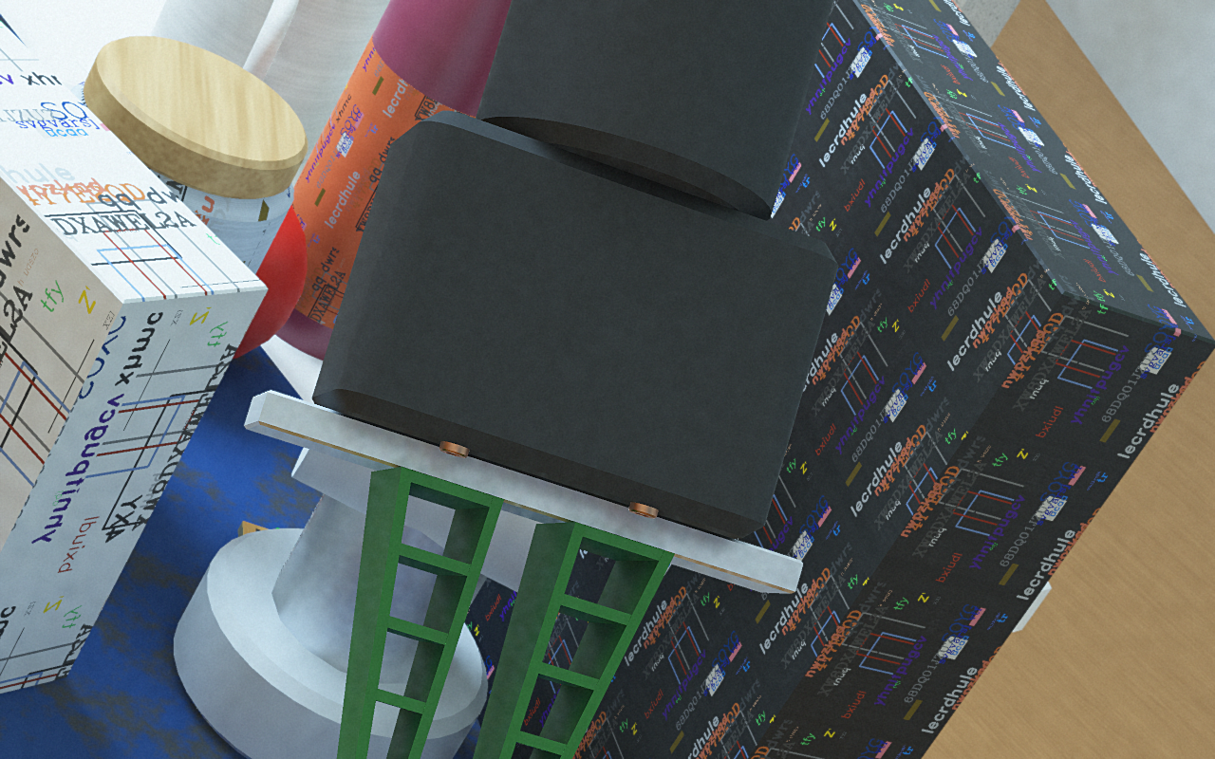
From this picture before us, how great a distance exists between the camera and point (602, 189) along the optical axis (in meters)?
0.459

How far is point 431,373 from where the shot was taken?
17.69 inches

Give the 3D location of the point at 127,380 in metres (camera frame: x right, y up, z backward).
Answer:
(-0.134, 0.000, -0.768)

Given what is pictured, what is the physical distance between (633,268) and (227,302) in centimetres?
33.6

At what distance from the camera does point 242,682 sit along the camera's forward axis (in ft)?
2.802

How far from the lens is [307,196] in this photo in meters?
1.077

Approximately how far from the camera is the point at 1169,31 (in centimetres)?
491.2

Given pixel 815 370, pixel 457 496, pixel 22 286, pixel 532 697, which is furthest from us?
pixel 532 697

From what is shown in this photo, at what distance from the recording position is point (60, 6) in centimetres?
124.2

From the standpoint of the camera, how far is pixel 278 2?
3.765ft

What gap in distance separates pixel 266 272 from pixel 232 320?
0.224 metres

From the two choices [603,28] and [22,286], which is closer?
[603,28]

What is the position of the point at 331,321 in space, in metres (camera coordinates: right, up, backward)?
(-0.109, 0.023, -1.086)

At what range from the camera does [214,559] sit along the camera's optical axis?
0.888 m

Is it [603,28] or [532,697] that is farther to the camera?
[532,697]

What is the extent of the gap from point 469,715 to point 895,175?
0.226 metres

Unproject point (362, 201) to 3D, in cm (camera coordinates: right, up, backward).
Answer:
(-9.5, 6.9, -106.2)

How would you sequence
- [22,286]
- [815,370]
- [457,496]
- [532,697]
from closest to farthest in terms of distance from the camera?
[457,496], [22,286], [815,370], [532,697]

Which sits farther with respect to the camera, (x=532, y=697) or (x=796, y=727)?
(x=532, y=697)

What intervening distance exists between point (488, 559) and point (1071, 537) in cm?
17.8

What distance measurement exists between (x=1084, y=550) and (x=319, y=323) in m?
2.355

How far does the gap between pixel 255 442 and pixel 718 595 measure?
0.253 metres

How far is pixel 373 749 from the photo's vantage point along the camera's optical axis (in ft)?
2.813
